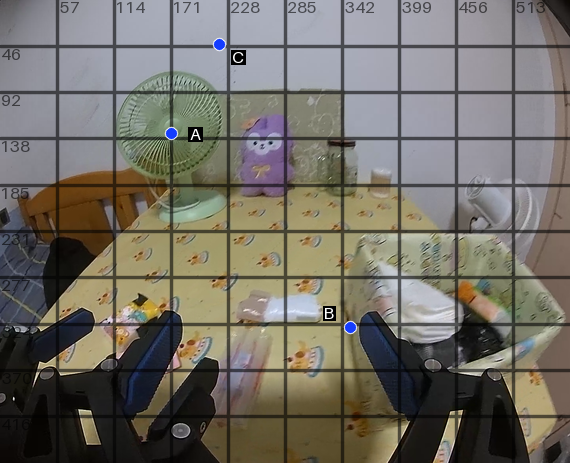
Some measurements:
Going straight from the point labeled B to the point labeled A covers 420 mm.
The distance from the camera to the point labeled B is 251 mm.
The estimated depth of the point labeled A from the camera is 384 mm.
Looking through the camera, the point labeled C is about 525 mm away.
